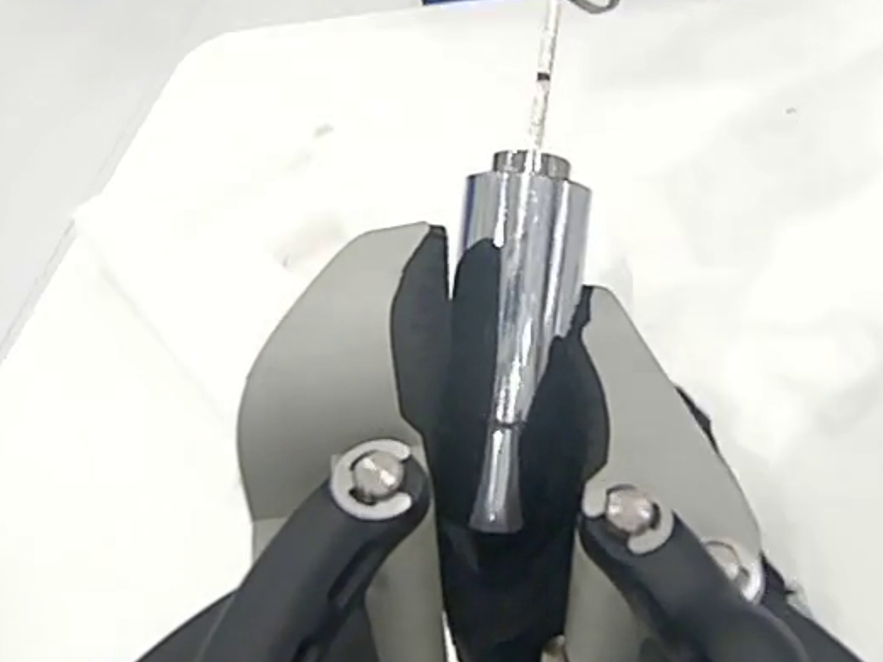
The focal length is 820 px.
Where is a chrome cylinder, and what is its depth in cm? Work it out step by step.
Position in the image: (524, 206)
Edge pixels: (495, 531), (531, 151)
Span in the image = sqrt((531 - 495)**2 + (531 - 151)**2) = 382 px
True span ~ 5.6 cm
Distance = focal length * true span / span in the image = 820 * 5.6 / 382 = 12.0 cm
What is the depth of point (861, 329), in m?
0.410
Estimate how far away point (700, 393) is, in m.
0.398
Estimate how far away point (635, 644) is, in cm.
8.3
